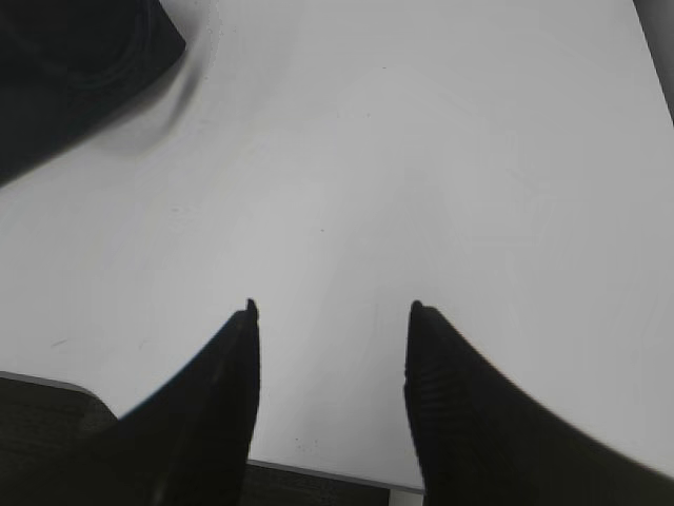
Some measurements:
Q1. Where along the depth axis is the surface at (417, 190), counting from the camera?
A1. Close to 43.2 cm.

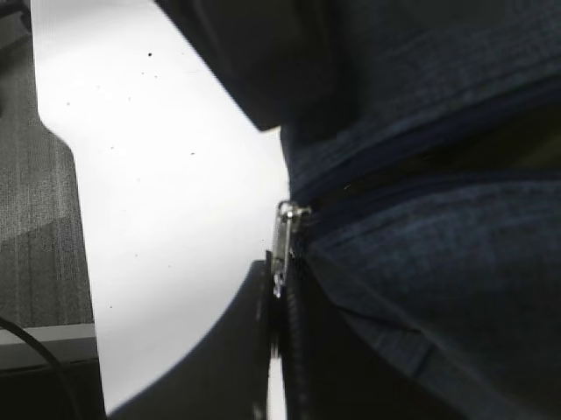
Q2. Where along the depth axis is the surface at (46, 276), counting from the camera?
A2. Close to 123.3 cm.

